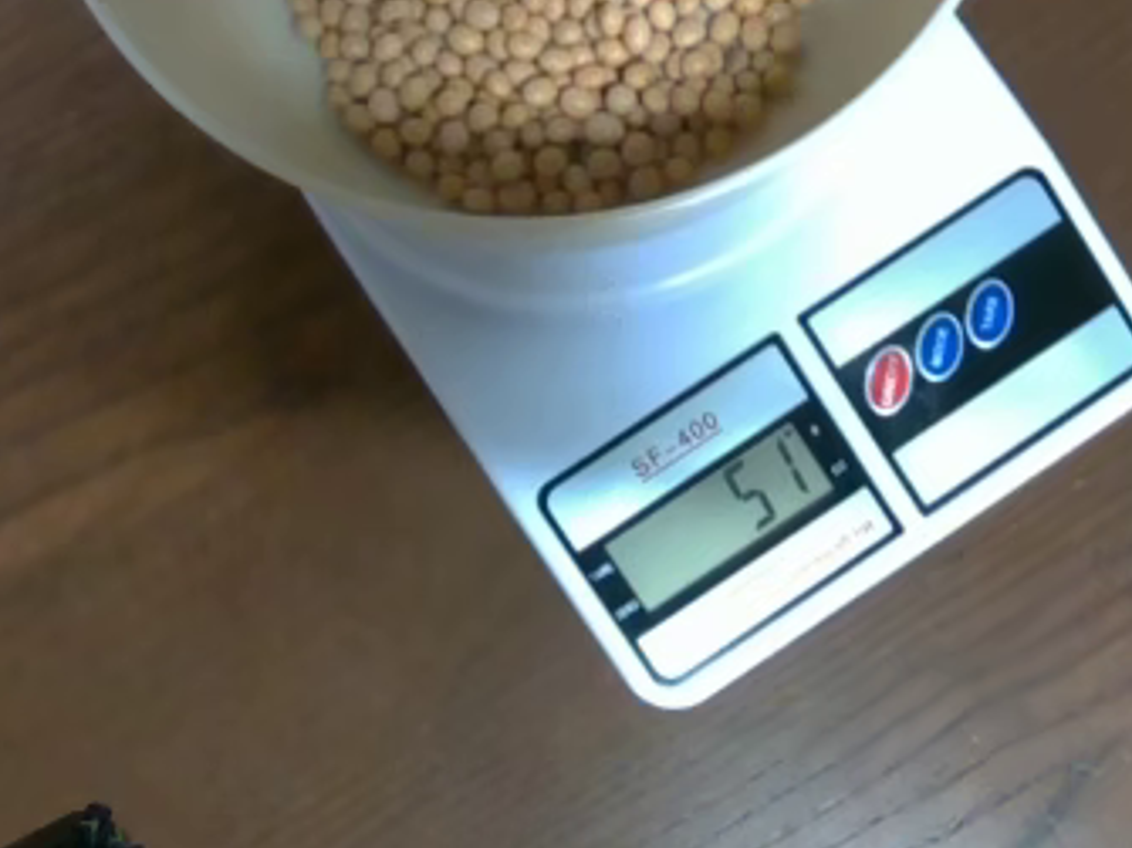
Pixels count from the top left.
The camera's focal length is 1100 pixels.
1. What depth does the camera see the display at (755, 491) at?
10.0 in.
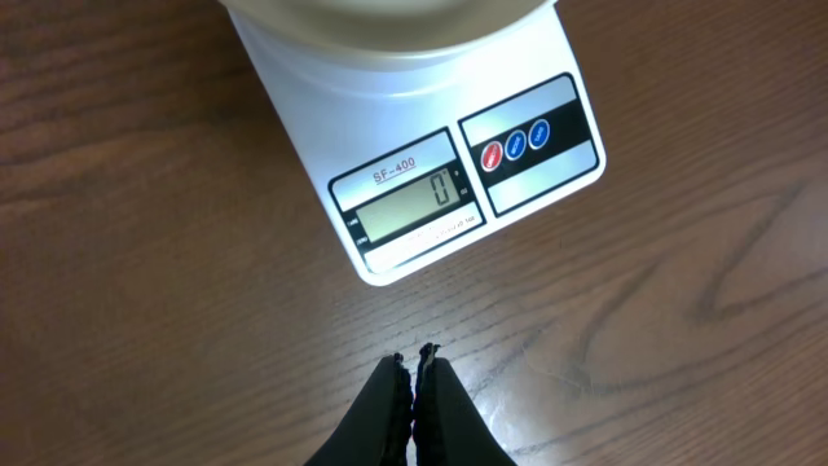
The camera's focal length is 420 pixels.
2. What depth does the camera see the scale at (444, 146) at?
8.5 in.
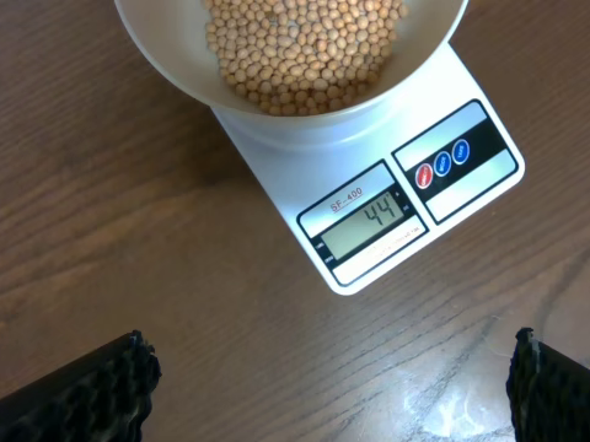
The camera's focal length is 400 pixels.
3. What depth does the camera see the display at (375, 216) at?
10.0 in.
